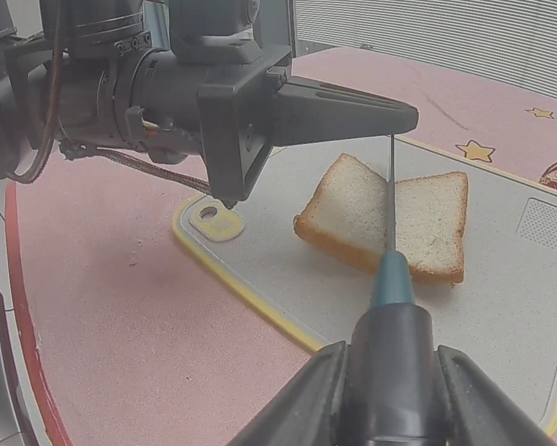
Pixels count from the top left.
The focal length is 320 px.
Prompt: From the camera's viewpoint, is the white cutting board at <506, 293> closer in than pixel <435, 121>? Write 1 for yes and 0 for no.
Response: 1

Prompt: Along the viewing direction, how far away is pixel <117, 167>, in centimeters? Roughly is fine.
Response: Approx. 32 cm

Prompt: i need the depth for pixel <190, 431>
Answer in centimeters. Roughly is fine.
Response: Approx. 13 cm

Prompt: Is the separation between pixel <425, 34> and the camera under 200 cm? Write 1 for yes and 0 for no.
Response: 1

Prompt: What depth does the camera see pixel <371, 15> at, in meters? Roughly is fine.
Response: Approx. 0.92 m

